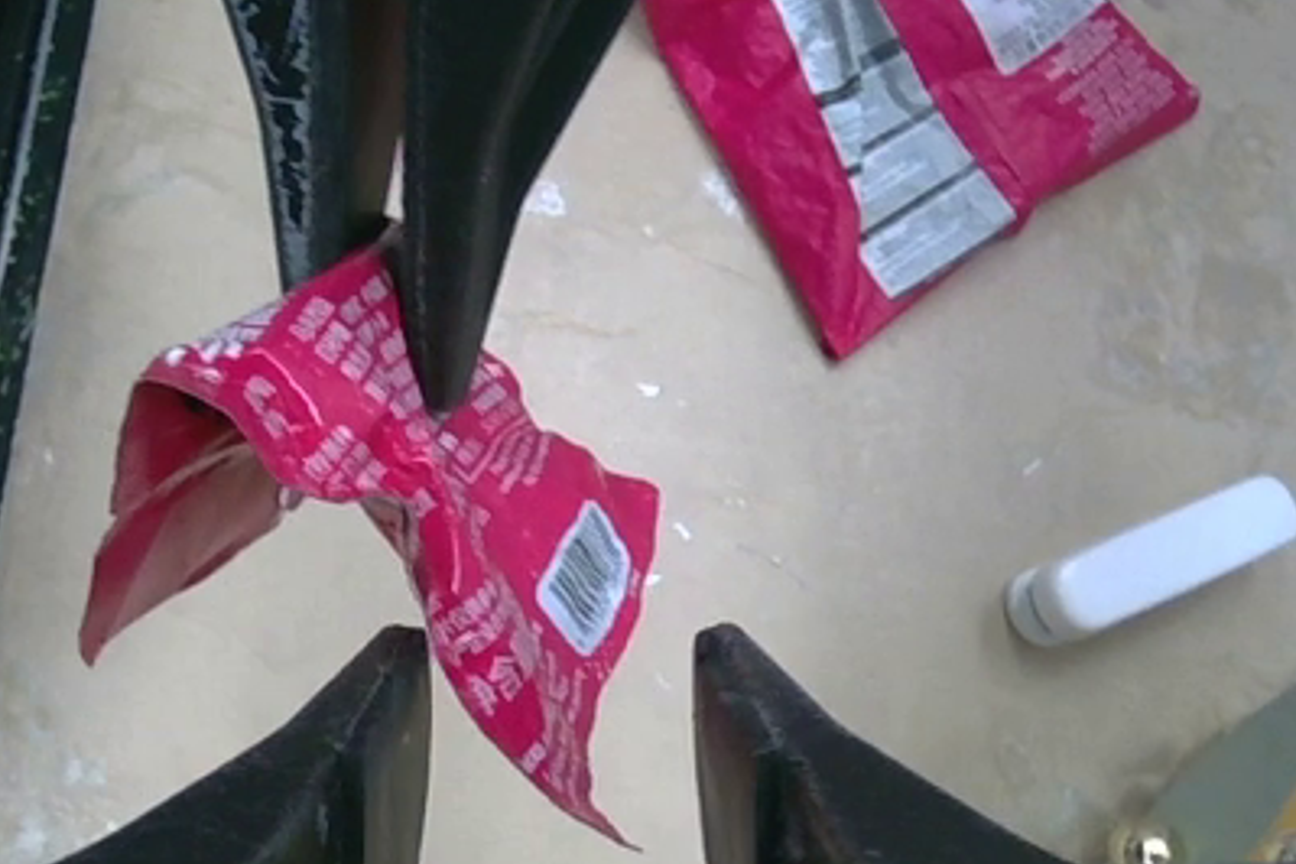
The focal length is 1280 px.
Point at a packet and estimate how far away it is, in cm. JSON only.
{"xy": [453, 498], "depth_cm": 13.7}
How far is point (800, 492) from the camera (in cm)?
48.0
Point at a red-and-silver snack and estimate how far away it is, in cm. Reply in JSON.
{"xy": [914, 27], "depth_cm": 47.9}
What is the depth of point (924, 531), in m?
0.483
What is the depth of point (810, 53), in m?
0.479
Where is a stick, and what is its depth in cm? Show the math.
Position in the image: (1154, 557)
Endpoints: (1137, 524), (1169, 602)
Apparent size = √((1169 − 1137)² + (602 − 524)²) = 84 px
True size ≈ 2.9 cm
Depth = focal length × true size / apparent size = 1280 × 2.9 / 84 = 44.2 cm
